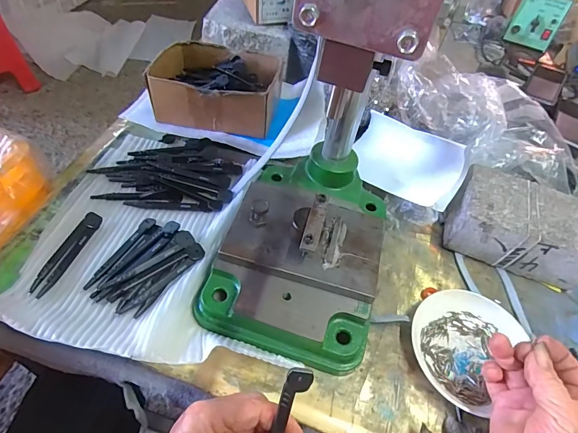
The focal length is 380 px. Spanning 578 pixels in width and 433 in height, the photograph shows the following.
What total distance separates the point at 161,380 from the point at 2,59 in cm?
123.7

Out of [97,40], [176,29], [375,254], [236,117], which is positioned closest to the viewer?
[375,254]

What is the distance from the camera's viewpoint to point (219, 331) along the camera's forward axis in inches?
13.50

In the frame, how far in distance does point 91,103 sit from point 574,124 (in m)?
1.303

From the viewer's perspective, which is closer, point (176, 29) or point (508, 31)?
point (508, 31)

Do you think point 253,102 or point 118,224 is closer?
point 118,224

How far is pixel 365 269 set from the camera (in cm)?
35.5

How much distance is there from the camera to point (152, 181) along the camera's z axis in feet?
1.405

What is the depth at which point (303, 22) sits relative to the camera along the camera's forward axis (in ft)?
0.684

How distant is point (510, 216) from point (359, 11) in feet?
1.032

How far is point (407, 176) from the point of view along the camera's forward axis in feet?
1.487

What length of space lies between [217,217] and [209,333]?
0.429 feet

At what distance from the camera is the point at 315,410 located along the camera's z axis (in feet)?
1.022

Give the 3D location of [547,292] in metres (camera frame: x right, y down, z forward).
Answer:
(0.302, 0.090, 0.438)

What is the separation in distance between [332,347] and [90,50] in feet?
5.037

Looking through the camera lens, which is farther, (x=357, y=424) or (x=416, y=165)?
(x=416, y=165)

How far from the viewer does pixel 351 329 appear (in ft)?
1.109

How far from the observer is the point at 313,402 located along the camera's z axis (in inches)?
12.51

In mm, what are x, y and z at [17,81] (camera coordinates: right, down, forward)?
(-846, -421, 1175)

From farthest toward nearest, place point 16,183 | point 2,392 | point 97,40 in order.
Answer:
point 97,40
point 2,392
point 16,183

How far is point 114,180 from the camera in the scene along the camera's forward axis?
1.431ft

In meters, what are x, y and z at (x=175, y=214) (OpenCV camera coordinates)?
(-0.127, -0.002, 0.422)

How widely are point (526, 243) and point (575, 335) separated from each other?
120 millimetres
